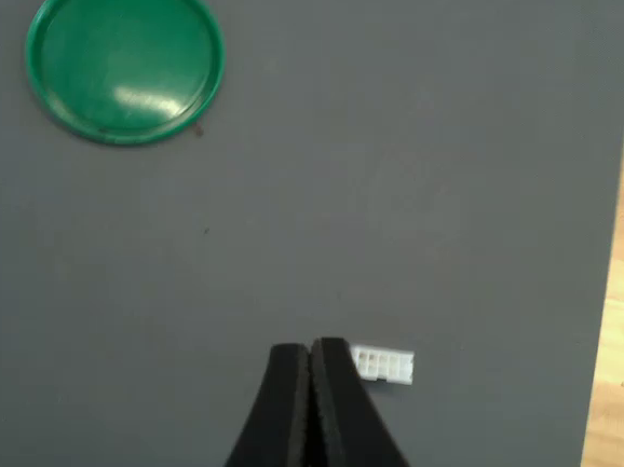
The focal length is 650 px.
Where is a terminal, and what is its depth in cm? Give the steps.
Location: (381, 364)
Edges: (379, 379), (383, 348)
Apparent size = √((383 - 379)² + (379 - 348)²) = 31 px
Physical size ≈ 1.3 cm
Depth = focal length × physical size / apparent size = 650 × 1.3 / 31 = 27.3 cm
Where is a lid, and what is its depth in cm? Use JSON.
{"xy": [125, 53], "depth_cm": 30.5}
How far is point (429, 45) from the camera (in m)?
0.328
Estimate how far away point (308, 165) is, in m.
0.307
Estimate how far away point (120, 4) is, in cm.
31.0
